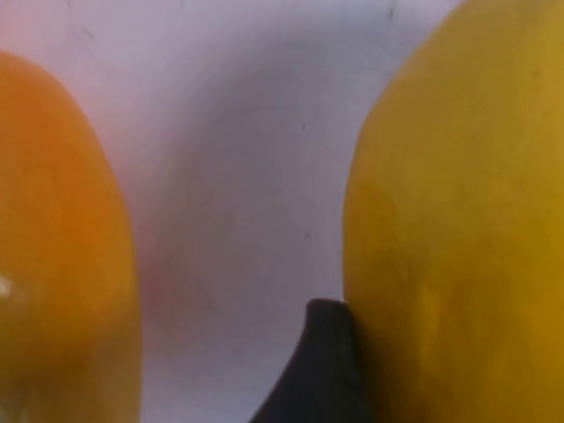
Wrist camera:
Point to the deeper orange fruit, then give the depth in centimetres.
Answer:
column 33, row 261, 11.0cm
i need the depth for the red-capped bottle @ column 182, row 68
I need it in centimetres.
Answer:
I can't spot any red-capped bottle.
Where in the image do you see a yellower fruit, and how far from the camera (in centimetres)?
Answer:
column 479, row 230, 8.2cm
